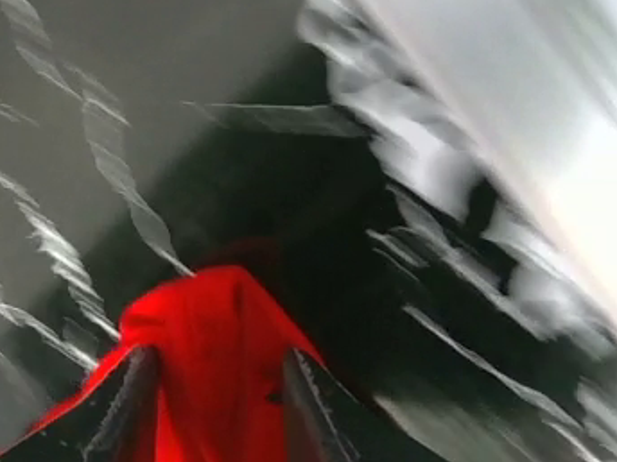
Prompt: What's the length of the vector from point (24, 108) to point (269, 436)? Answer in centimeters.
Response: roughly 9.3 centimeters

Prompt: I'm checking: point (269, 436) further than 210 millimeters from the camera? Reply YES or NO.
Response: NO

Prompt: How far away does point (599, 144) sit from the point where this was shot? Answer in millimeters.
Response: roughly 126 millimeters

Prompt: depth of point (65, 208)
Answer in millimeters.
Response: roughly 162 millimeters

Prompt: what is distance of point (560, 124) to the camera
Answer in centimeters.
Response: roughly 12.7 centimeters

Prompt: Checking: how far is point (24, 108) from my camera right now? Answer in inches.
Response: roughly 6.2 inches

